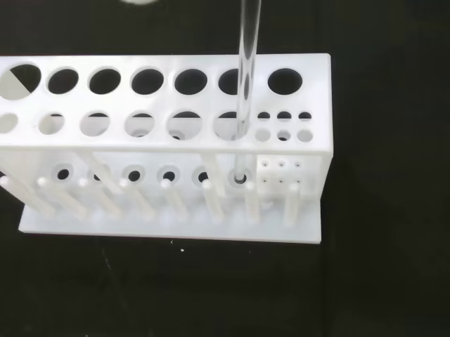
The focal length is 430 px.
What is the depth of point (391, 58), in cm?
37.8
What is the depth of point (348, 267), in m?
0.304
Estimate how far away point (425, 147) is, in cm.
33.9
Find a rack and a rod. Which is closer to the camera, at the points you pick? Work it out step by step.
Rack: at (320, 92), depth ≈ 26.3 cm
Rod: at (248, 71), depth ≈ 20.8 cm
Depths: 20.8 < 26.3
Closer: rod
